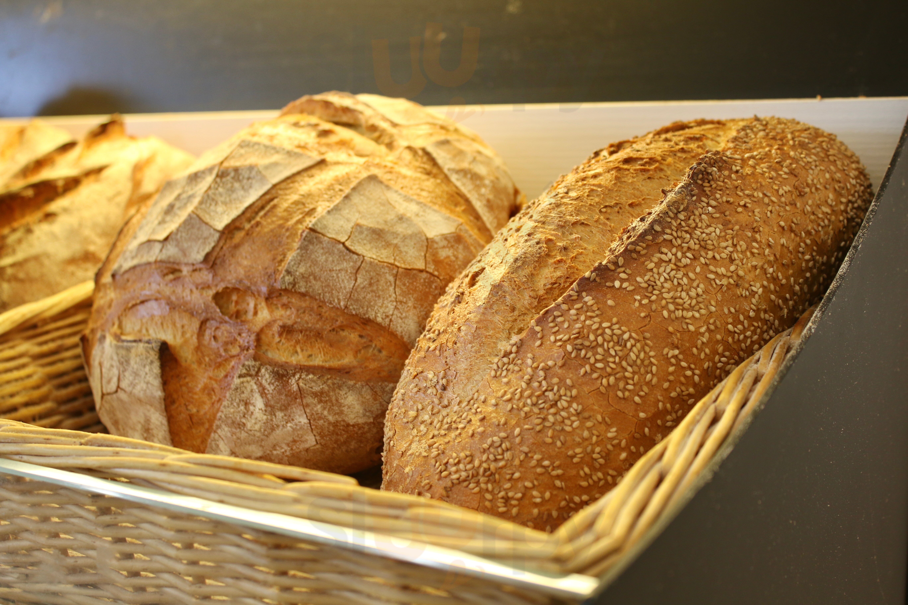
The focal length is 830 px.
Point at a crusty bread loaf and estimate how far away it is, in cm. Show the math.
Position in the image: (622, 317)
Endpoints: (386, 488), (836, 140)
Span in pixels = sqrt((836 - 386)**2 + (488 - 140)**2) = 569 px
Actual span ~ 25.0 cm
Distance from the camera = focal length * actual span / span in pixels = 830 * 25.0 / 569 = 36.5 cm
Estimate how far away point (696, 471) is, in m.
0.270
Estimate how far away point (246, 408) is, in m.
0.439
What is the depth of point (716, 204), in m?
0.372
